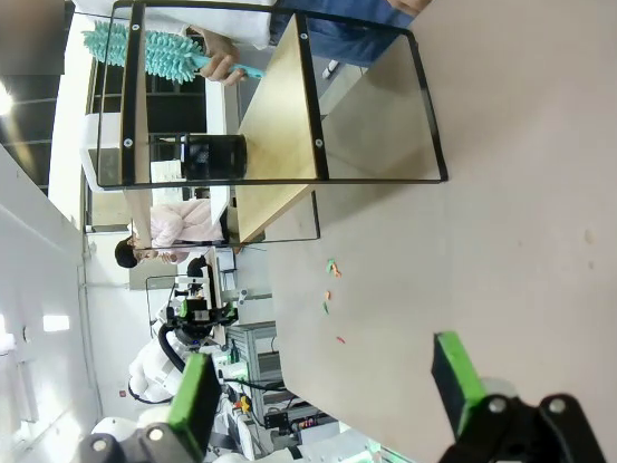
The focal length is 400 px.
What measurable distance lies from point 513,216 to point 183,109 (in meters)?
6.648

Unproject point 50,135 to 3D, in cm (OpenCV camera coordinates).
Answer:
(-417.8, -154.2, 546.2)

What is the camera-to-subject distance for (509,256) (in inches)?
14.19

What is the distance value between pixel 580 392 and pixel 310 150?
344 mm

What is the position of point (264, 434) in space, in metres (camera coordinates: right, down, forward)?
(-0.304, 1.412, 2.547)

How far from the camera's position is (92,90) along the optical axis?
584.7 centimetres

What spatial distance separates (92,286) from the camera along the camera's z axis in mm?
5817

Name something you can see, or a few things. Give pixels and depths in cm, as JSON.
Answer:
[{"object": "shelf", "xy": [278, 108], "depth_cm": 47.8}]

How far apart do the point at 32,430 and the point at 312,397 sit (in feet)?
10.984

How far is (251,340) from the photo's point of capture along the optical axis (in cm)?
239.9

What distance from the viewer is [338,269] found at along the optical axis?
0.734 meters

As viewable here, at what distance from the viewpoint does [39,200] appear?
12.464 ft

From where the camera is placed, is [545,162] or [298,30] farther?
[298,30]

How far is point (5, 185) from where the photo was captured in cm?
279.9

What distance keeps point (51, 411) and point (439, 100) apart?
4.522 m

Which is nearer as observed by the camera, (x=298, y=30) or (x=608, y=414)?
(x=608, y=414)

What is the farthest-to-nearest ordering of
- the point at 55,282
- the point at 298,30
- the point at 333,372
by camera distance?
1. the point at 55,282
2. the point at 333,372
3. the point at 298,30

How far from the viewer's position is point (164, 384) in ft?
2.814
